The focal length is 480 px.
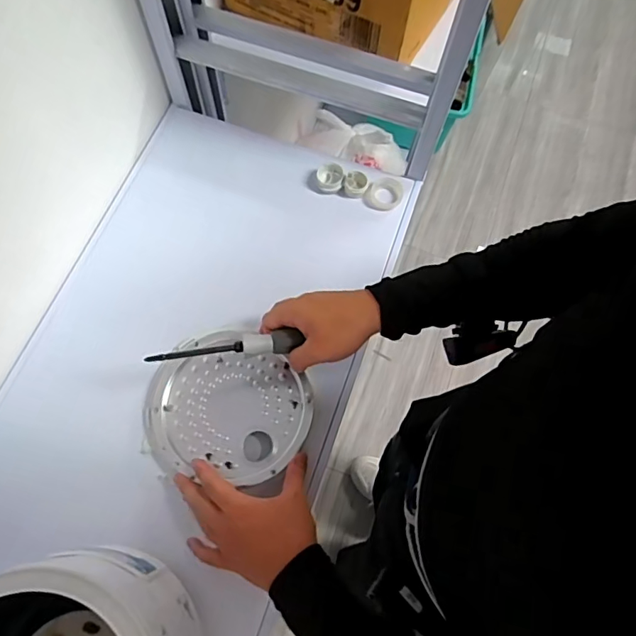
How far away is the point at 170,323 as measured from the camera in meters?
0.67

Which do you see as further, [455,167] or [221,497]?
[455,167]

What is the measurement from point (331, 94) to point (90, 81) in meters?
0.32

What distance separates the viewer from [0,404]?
20.34 inches

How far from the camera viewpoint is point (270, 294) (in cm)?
74.6

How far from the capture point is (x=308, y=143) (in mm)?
1536

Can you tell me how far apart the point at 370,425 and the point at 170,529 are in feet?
3.32

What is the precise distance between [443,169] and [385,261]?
1.34 meters

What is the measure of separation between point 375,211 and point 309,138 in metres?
0.93

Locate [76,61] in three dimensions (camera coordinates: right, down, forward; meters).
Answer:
(-0.305, -0.323, 0.609)

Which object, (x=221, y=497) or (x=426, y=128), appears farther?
(x=426, y=128)

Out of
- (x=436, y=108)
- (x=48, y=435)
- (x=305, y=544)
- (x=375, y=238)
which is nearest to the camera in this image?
(x=305, y=544)

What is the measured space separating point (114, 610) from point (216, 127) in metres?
0.64

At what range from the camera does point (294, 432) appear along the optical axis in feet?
1.84

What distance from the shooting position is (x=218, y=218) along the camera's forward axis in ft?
2.36

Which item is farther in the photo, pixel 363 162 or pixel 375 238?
pixel 363 162

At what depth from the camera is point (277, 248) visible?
739mm

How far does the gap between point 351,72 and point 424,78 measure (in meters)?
0.10

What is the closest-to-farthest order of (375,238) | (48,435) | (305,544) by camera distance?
(305,544) < (48,435) < (375,238)

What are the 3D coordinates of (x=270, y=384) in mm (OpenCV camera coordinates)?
(-58, 80, 585)

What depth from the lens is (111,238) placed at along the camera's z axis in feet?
2.20

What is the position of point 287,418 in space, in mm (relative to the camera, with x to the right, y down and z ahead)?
(-35, 118, 569)

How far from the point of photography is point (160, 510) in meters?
0.55
